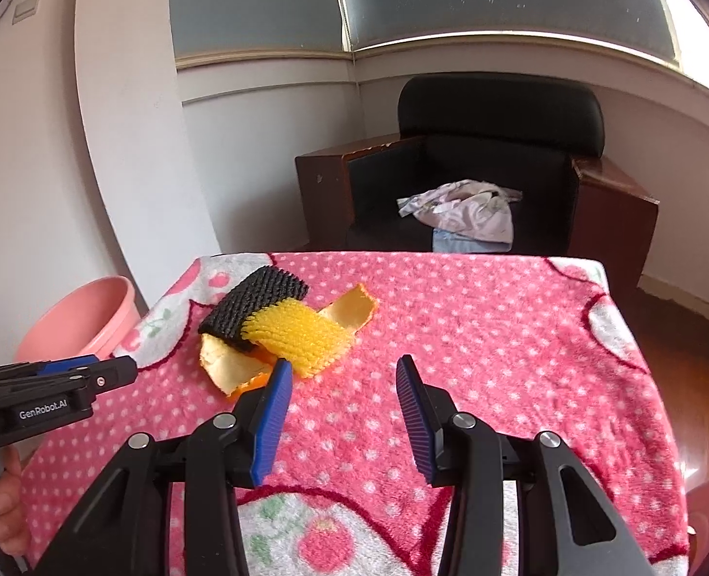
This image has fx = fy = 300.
Say which is more distant from the camera: the point at 449,273 or the point at 280,363. Format: JSON
Answer: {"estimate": "point at 449,273"}
how far is it the point at 343,527 to the point at 449,273
Give it in cm. Format: JSON
Answer: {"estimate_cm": 24.4}
closer one? the point at 515,433 / the point at 343,527
Format: JSON
Answer: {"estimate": "point at 343,527"}
Which one is more distant from the lens: the point at 317,59 or the point at 350,515? Format: JSON
Answer: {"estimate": "point at 317,59"}
